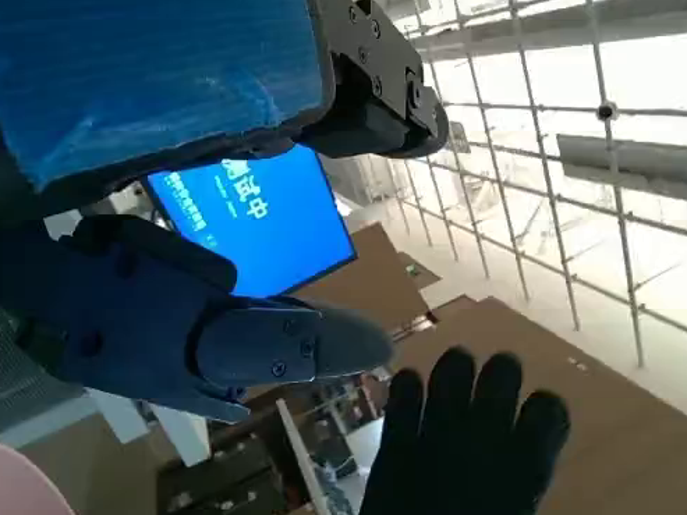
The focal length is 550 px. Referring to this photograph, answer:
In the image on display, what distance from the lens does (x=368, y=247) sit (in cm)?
376.3

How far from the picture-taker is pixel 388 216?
5.996 meters

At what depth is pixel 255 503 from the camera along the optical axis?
2.418 metres

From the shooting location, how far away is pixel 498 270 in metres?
4.871

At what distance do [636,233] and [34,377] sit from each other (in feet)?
11.429

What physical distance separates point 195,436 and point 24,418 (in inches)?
16.25

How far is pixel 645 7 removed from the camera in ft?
9.246

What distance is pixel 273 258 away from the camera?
3.884 feet

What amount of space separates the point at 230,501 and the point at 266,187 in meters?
1.816

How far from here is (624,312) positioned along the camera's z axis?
3680mm

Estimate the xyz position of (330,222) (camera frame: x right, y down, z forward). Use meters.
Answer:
(-0.028, -0.079, 1.221)

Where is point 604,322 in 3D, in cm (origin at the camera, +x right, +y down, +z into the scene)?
(182.1, 45.4, 382.0)

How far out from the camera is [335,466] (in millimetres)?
3340

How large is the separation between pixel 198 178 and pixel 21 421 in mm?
638

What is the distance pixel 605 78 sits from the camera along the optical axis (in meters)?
3.269

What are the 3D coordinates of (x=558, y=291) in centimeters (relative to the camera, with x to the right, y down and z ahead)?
(166.2, 26.6, 424.3)
